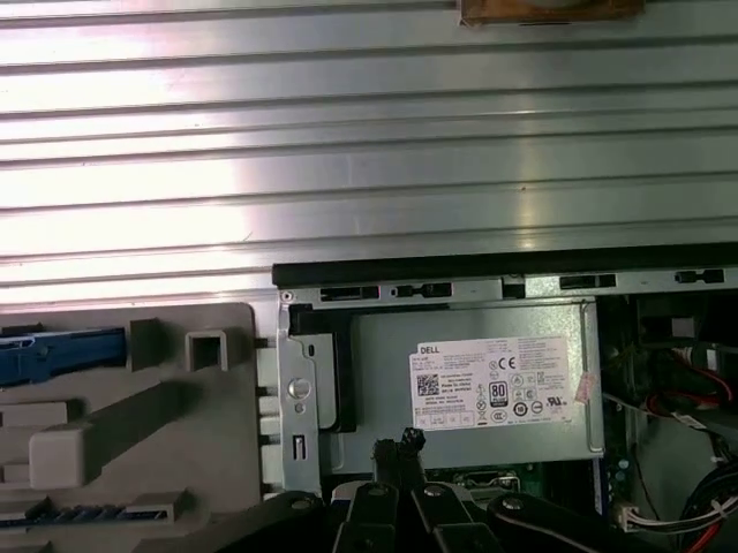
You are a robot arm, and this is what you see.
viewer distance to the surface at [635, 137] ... 38.8 cm
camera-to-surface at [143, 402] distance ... 31.1 cm
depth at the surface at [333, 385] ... 20.7 cm
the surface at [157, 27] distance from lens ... 37.8 cm
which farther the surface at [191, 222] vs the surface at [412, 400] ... the surface at [191, 222]
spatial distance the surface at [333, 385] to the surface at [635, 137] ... 34.9 cm
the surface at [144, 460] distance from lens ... 36.1 cm
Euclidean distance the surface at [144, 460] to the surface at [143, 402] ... 8.2 cm
